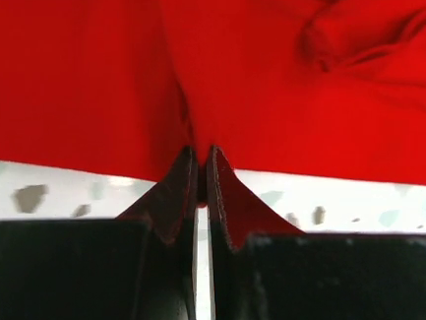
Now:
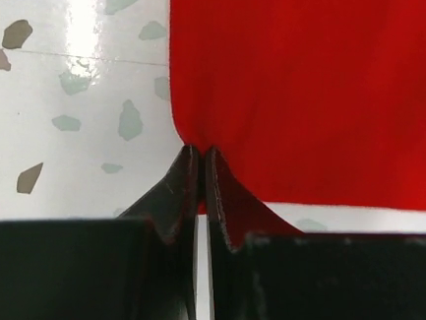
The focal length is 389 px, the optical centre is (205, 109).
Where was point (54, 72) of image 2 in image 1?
out of view
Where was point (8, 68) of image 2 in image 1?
out of view
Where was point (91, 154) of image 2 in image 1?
out of view
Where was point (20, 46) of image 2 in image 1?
out of view
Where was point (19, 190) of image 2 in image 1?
out of view
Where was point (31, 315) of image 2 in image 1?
on the gripper
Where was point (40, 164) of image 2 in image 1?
out of view
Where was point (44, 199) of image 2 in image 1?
out of view
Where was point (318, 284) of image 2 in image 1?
on the gripper
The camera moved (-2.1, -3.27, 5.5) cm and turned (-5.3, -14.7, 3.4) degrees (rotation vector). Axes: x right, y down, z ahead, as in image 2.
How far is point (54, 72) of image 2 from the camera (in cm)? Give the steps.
Same point in image 1: out of view, so can't triangulate
Estimated depth ~ 14.9 cm
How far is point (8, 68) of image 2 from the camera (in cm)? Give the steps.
Same point in image 1: out of view, so can't triangulate
Estimated depth ~ 14.8 cm
